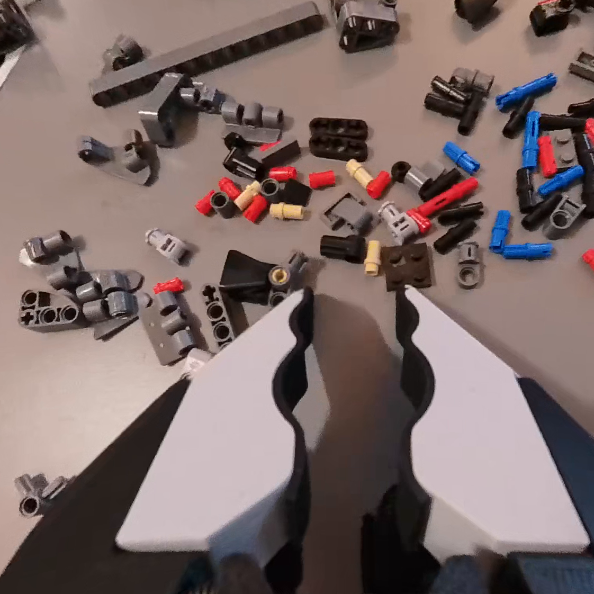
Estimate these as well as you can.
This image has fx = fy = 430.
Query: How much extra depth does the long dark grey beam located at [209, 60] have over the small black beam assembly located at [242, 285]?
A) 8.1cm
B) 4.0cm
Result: B) 4.0cm
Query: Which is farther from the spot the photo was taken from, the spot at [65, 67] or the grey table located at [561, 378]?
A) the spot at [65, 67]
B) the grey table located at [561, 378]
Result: A) the spot at [65, 67]
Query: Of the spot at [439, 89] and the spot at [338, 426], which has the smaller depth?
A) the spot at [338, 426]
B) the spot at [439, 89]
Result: A) the spot at [338, 426]
